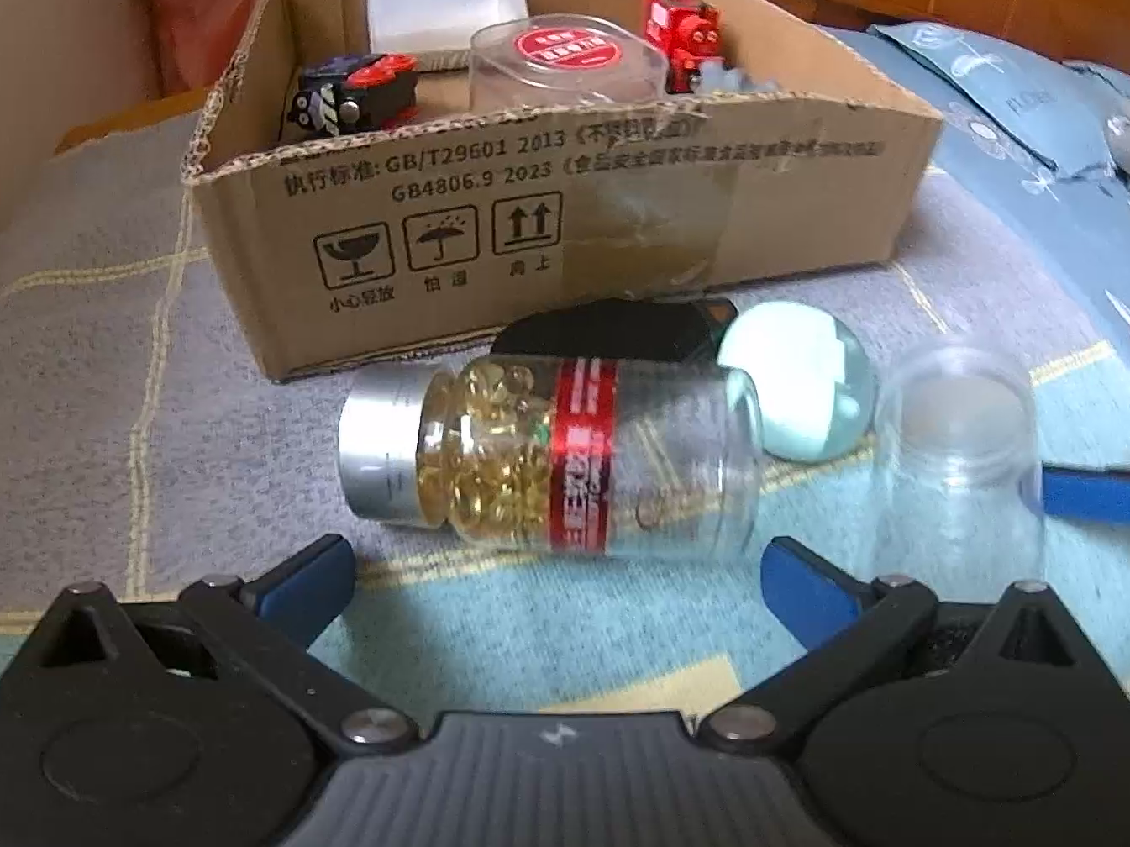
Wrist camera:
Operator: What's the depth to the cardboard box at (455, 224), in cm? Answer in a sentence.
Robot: The camera is separated from the cardboard box at (455, 224) by 16.3cm.
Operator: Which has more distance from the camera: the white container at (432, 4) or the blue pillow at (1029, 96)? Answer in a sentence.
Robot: Given the blue pillow at (1029, 96) and the white container at (432, 4), the farther one from the lens is the blue pillow.
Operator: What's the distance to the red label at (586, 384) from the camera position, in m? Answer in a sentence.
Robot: Looking through the camera, the red label at (586, 384) is about 0.135m away.
